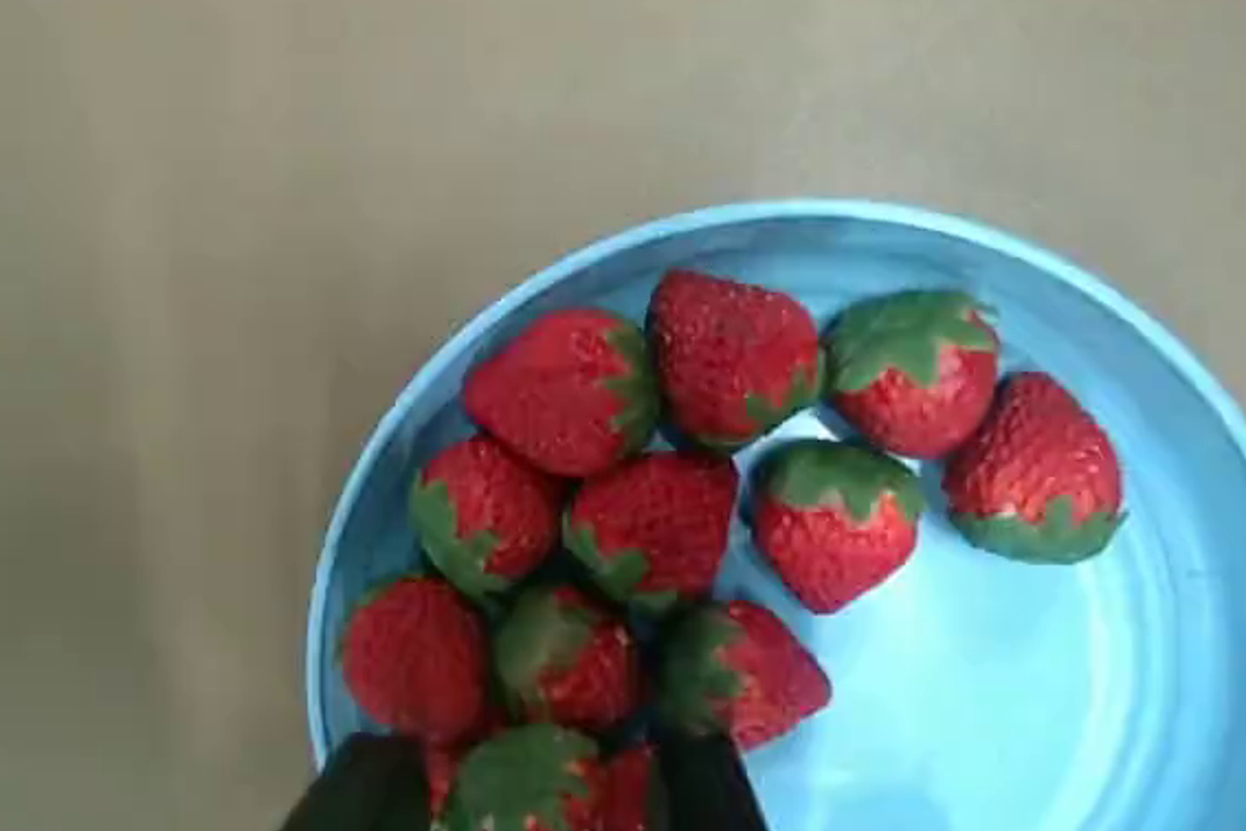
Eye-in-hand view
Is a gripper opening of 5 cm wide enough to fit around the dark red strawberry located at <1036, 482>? yes
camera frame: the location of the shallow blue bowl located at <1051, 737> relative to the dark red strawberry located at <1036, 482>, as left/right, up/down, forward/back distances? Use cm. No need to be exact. 2 cm to the right, 5 cm down and 3 cm forward
